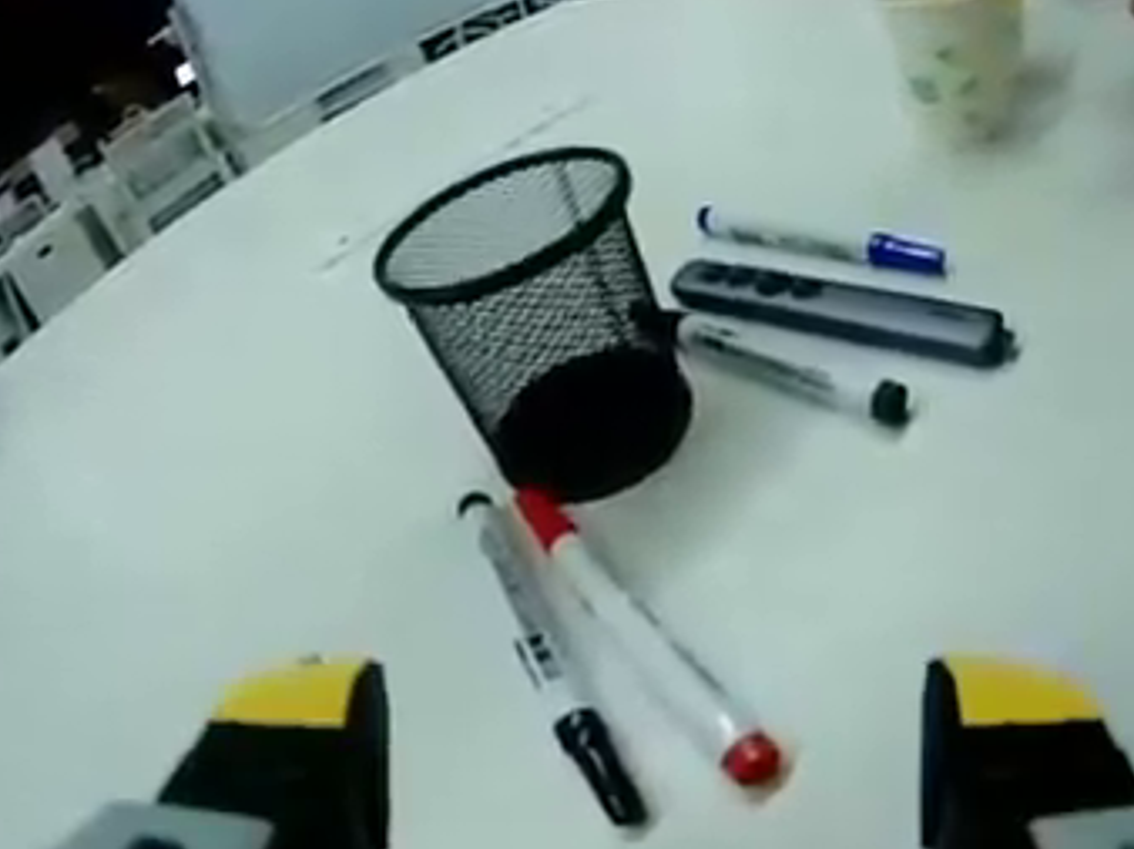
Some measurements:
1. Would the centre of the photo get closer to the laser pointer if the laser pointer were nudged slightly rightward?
no
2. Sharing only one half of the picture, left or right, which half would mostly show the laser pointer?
right
